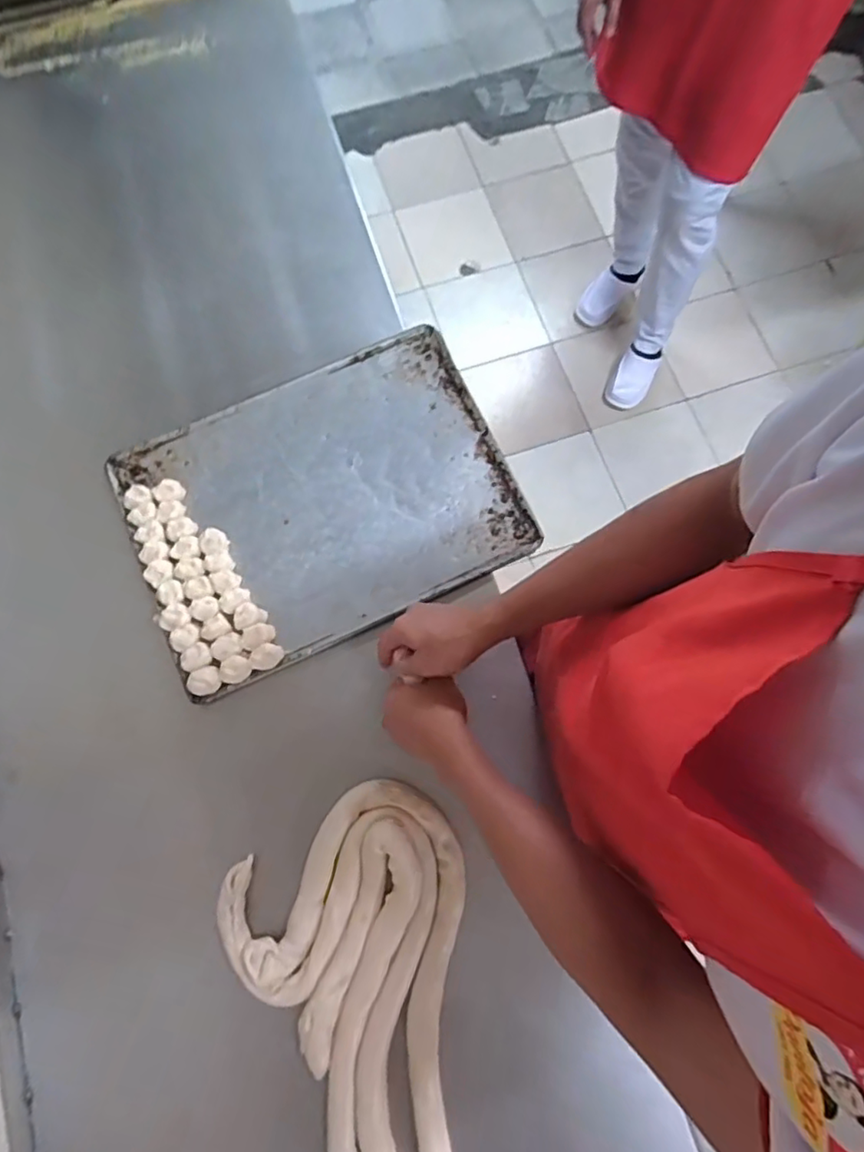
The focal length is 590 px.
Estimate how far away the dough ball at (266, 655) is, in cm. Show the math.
Edge pixels: (249, 656), (284, 656)
Actual size ≈ 3.9 cm
Apparent size = 284 − 249 = 35 px
Distance from the camera = focal length × actual size ÷ apparent size = 590 × 3.9 ÷ 35 = 65.7 cm
